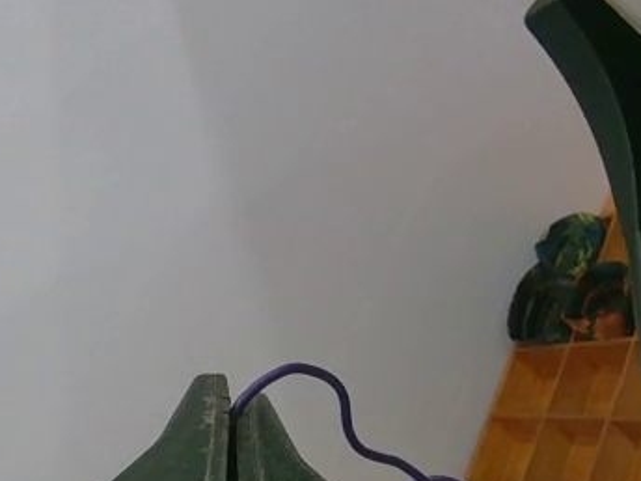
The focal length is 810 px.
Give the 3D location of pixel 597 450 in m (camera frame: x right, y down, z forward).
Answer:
(0.255, 0.196, 0.763)

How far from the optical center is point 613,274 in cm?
85.9

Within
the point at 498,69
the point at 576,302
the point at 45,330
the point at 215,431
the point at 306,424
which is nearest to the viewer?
the point at 215,431

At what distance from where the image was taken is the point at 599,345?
0.84 m

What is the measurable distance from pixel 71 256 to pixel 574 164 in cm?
63.6

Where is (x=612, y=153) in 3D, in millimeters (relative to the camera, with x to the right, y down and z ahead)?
(83, -24, 244)

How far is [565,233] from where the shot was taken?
0.97 m

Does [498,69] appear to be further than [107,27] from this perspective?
Yes

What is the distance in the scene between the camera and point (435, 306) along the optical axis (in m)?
0.92

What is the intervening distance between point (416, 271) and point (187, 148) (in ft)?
0.96

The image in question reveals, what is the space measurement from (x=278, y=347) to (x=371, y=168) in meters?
0.23

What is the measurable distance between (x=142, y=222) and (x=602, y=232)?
1.686ft

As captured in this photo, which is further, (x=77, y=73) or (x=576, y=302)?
(x=576, y=302)

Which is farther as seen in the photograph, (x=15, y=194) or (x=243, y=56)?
(x=243, y=56)

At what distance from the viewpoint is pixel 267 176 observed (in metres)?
0.85

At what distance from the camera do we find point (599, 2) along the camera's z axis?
0.781ft

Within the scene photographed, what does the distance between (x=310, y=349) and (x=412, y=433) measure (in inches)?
6.04

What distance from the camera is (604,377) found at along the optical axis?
2.810 ft

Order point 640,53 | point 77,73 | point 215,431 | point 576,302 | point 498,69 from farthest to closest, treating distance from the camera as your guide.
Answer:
point 498,69, point 576,302, point 77,73, point 640,53, point 215,431

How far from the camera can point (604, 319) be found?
32.70 inches

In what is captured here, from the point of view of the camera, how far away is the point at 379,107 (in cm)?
92.8

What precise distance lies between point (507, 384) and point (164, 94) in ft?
1.65

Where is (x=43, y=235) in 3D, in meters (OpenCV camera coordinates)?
(-0.261, -0.004, 0.737)
